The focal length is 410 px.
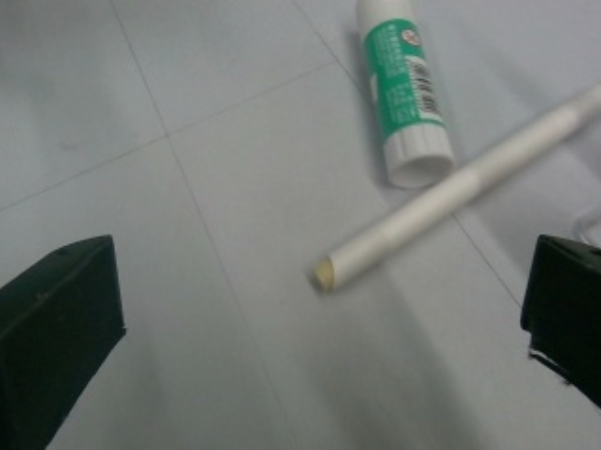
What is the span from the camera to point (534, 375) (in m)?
0.140

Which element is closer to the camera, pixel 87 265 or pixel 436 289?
pixel 87 265

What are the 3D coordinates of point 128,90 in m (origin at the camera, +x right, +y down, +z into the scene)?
(-0.090, -0.070, 0.208)

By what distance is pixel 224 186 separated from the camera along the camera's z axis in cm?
18.0

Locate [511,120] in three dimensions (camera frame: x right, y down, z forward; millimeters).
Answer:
(92, -46, 182)

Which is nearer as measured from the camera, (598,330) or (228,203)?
(598,330)

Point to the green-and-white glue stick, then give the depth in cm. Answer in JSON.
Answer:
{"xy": [406, 89], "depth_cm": 16.3}

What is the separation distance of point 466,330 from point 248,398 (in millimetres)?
81

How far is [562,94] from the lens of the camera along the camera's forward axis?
185 mm

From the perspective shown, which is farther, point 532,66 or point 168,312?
point 532,66

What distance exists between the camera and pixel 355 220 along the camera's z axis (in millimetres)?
169

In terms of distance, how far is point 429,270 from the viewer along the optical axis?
158 millimetres

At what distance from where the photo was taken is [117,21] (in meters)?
0.231

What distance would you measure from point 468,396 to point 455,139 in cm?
10.4

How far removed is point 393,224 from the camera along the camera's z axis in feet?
0.534

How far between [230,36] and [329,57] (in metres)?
0.057

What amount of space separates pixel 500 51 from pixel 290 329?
0.164 metres

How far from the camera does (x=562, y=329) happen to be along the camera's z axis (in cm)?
8.3
